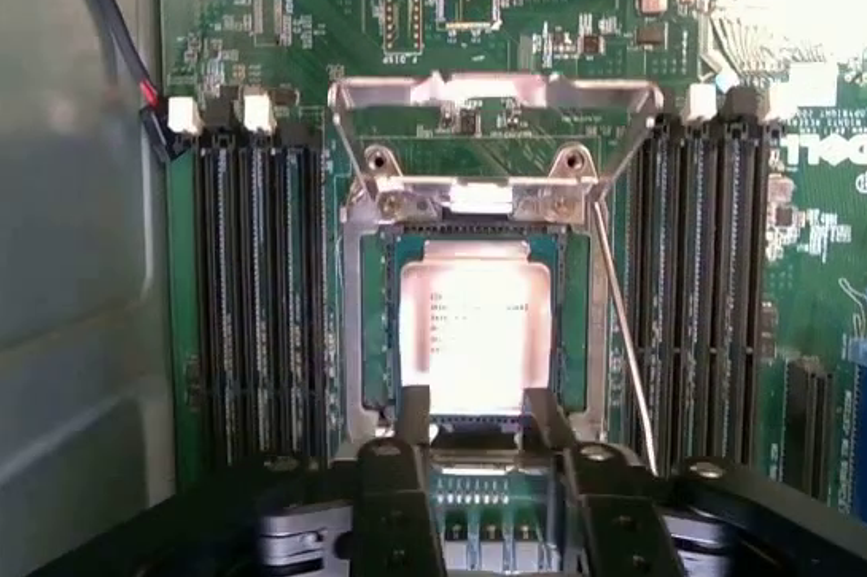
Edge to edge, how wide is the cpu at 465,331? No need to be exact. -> 43 millimetres.
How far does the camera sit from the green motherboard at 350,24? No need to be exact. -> 180 millimetres.
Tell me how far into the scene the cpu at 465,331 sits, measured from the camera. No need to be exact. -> 178 millimetres.
